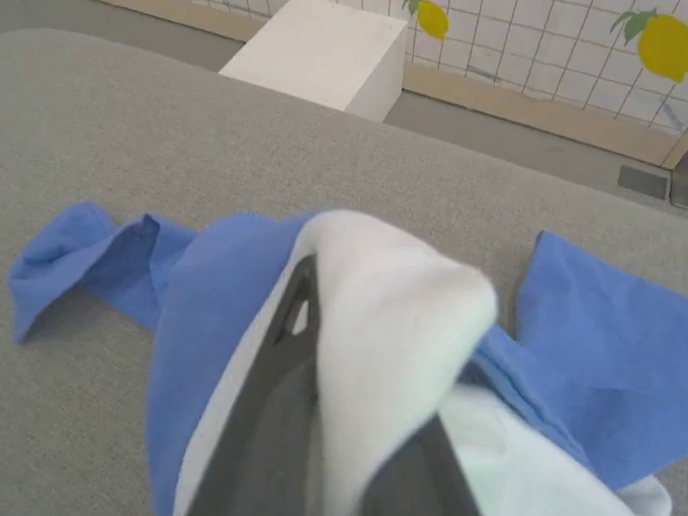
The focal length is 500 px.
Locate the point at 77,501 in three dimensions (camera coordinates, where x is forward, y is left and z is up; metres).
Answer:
(0.231, 0.124, -0.113)

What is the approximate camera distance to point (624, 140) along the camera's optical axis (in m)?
0.83

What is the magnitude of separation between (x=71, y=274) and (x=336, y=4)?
0.78 meters

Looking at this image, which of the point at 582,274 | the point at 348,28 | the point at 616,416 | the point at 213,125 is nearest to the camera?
the point at 616,416

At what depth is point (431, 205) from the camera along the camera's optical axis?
1.093ft

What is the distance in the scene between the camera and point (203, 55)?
40.05 inches

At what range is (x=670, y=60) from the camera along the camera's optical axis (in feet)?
2.29

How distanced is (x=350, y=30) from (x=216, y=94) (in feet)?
1.64

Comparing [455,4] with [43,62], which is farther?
[455,4]

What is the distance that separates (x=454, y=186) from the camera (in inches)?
13.65

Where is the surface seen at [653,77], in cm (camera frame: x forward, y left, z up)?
(72.9, -45.0, 26.3)

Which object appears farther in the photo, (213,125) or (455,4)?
(455,4)

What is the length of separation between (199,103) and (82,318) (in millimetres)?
201

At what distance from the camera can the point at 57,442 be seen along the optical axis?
24.4 cm

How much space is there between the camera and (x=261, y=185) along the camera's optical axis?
0.34m

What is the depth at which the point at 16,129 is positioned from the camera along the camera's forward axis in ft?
1.24

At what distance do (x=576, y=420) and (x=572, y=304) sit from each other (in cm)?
5.8
